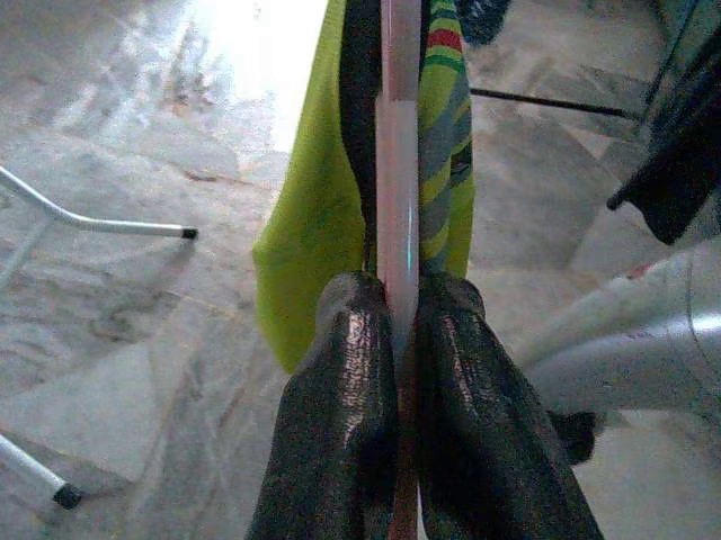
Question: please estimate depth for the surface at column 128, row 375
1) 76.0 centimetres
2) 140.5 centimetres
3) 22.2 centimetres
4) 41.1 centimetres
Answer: 1

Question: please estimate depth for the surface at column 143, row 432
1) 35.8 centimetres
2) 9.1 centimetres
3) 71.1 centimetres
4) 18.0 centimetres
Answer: 3

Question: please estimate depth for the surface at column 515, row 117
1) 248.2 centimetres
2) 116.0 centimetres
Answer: 2

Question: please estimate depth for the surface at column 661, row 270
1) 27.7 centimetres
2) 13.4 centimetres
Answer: 1

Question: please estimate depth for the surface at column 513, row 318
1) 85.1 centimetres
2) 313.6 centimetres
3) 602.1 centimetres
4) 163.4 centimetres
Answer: 1

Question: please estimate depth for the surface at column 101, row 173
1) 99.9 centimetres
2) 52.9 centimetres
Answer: 1

